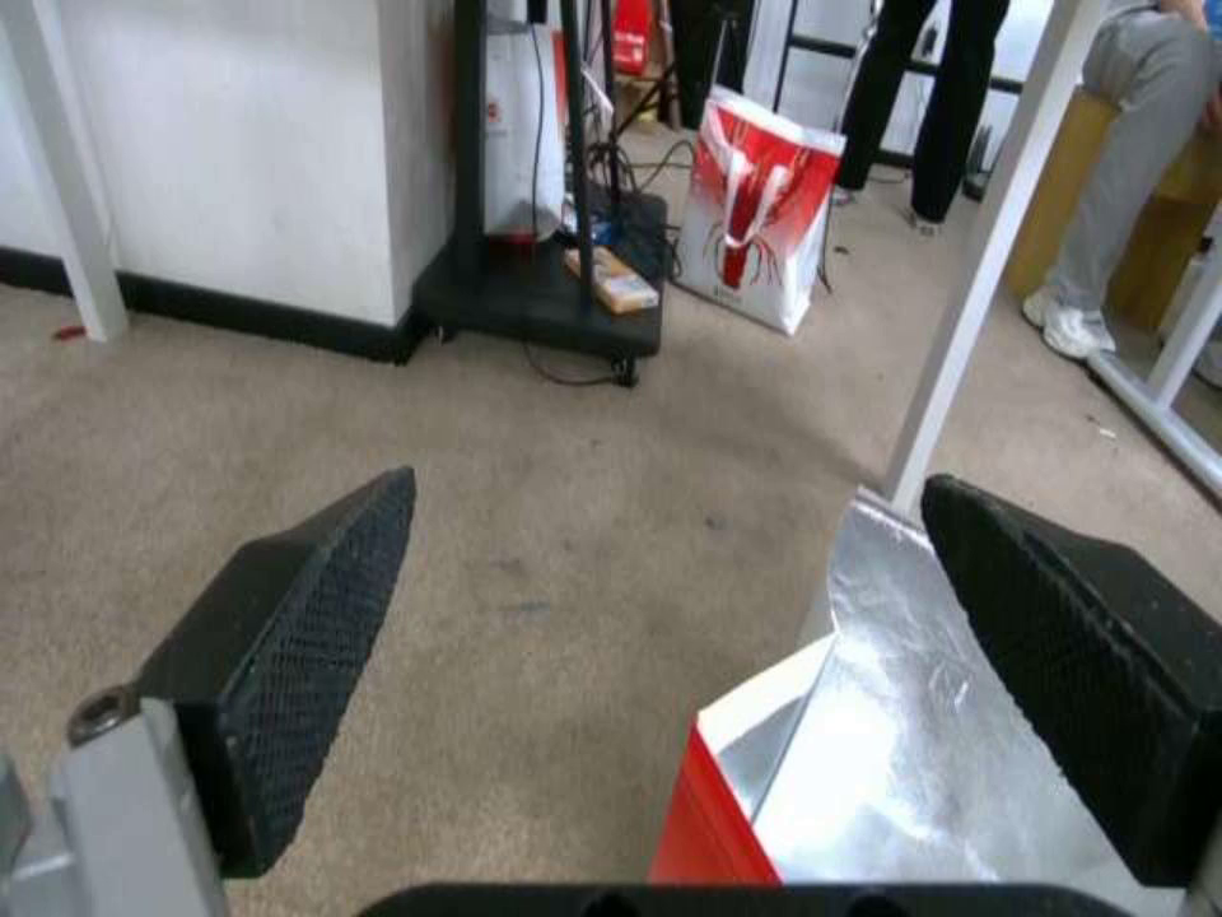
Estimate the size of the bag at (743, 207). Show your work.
Physical size ≈ 28.1 cm
Edges: (689, 197), (825, 224)
Size in pixels = sqrt((825 - 689)^2 + (224 - 197)^2) = 139 px
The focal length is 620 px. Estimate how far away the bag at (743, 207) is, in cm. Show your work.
Depth = focal length * physical size / size in pixels = 620 * 28.1 / 139 = 125.3 cm
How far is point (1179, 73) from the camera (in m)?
1.267
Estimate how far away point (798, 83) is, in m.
2.635
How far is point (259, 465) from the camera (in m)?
0.786
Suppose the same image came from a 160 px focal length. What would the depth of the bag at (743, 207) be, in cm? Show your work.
Depth = focal length * physical size / size in pixels = 160 * 28.1 / 139 = 32.3 cm
